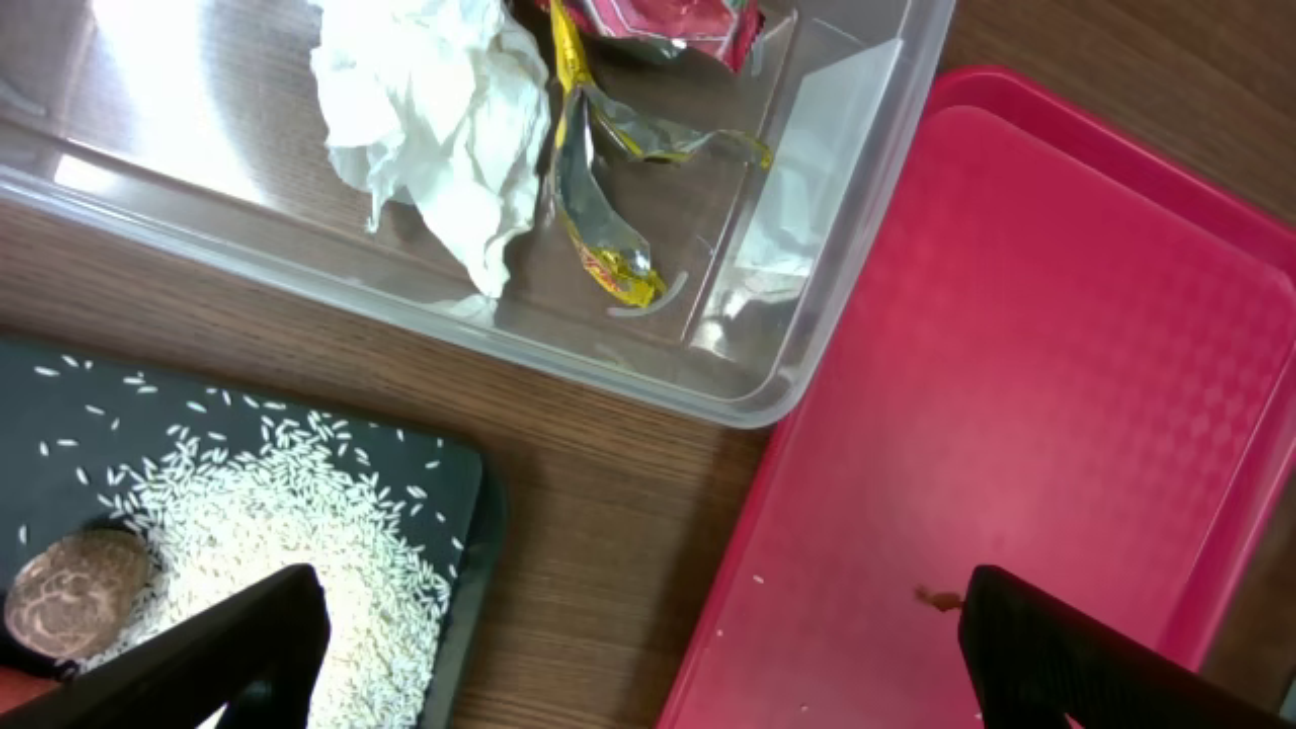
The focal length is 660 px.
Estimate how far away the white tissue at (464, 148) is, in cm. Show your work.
Real span ≈ 7.2 cm
Edge pixels: (329, 148), (539, 148)
Span in the image = 539 − 329 = 210 px
Distance = focal length × real span / span in the image = 660 × 7.2 / 210 = 22.6 cm
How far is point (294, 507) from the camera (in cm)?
25.8
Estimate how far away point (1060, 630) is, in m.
0.073
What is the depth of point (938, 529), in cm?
33.5
